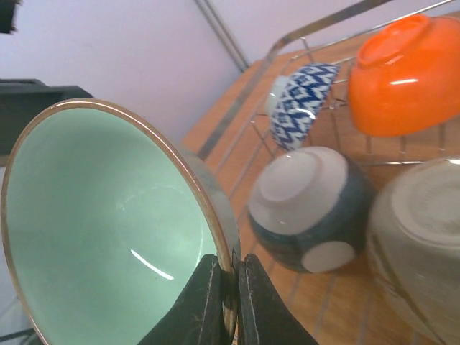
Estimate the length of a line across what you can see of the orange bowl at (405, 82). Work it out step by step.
Actual size: about 9.6 cm
Edge pixels: (404, 18), (404, 134)
Size in pixels = 134 - 18 = 116 px
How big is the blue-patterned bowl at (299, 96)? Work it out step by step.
Actual size: about 9.1 cm
Edge pixels: (275, 139), (314, 62)
Size in pixels = sqrt((314 - 275)^2 + (139 - 62)^2) = 86 px
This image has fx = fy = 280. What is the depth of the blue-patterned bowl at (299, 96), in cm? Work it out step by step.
Depth = focal length * actual size / size in pixels = 280 * 9.1 / 86 = 29.6 cm
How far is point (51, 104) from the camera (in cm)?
19.6
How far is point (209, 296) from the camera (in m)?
0.07
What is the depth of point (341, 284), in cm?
23.9
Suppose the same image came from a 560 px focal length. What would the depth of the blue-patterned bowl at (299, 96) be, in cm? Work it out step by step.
Depth = focal length * actual size / size in pixels = 560 * 9.1 / 86 = 59.3 cm
